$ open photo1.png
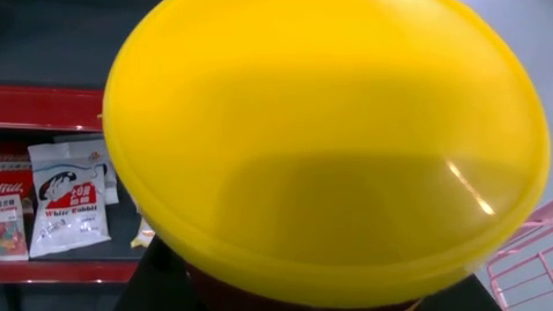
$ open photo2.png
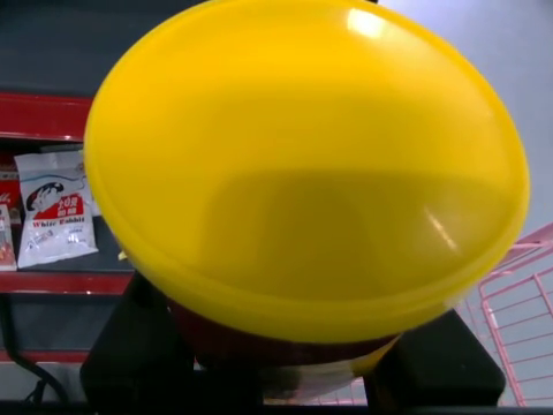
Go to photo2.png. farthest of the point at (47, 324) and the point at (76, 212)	the point at (47, 324)
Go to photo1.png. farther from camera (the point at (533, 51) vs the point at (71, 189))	the point at (533, 51)
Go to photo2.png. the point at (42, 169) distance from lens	68 cm
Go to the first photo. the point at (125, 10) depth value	44 cm
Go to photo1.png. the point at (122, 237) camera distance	68 cm
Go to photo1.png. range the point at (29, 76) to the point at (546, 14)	305 cm
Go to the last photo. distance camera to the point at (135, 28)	39 cm
